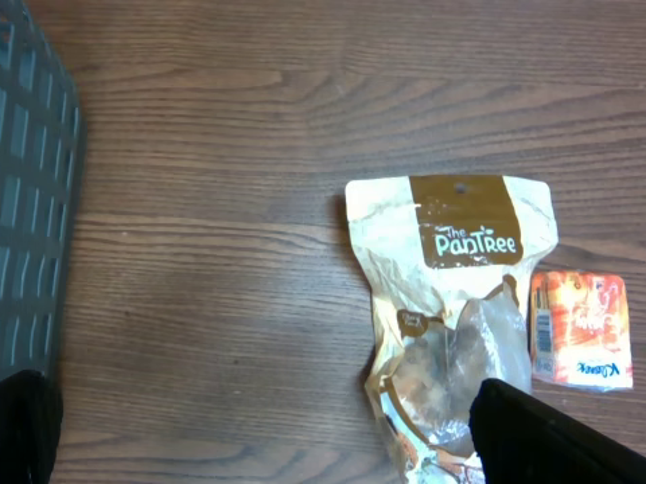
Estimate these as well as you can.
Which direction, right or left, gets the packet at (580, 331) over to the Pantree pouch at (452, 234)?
left
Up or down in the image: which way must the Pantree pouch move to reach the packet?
down
